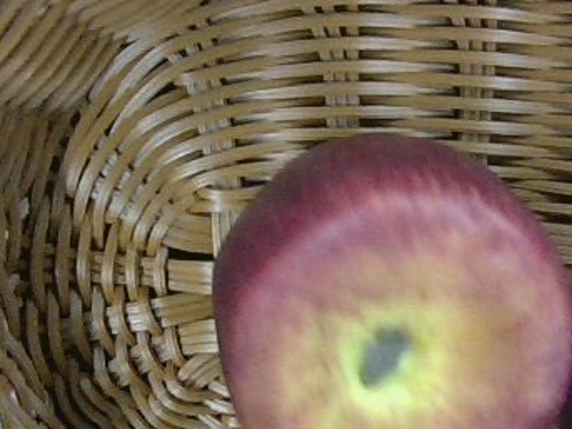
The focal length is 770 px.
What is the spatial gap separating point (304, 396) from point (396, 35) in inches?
3.77

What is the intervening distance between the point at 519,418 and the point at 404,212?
45 mm

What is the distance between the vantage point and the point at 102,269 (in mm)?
200

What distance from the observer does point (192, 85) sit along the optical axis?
0.190 meters

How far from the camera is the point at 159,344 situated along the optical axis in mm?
207

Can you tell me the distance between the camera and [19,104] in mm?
171

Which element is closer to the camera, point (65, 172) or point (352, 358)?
point (352, 358)

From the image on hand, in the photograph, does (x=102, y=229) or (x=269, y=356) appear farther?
(x=102, y=229)

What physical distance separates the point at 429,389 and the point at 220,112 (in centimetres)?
8.8

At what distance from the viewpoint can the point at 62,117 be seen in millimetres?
187

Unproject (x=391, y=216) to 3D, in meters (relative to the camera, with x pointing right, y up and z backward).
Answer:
(0.018, 0.000, -0.134)

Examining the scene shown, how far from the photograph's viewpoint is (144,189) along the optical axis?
0.642ft

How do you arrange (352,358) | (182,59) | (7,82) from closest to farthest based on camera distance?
(352,358), (7,82), (182,59)

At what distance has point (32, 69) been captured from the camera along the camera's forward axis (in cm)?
16.5

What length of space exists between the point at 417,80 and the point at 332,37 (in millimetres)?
24

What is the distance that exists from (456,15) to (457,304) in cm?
8.5

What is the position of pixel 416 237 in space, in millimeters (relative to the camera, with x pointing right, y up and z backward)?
(23, -4, -134)

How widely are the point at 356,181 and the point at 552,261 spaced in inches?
1.56

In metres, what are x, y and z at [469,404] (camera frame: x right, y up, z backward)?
(0.034, -0.035, -0.141)

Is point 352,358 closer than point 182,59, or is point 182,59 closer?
point 352,358

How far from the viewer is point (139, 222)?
198 mm

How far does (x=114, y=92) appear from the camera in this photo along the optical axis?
7.47 inches

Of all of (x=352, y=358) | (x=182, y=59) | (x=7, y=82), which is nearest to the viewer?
(x=352, y=358)
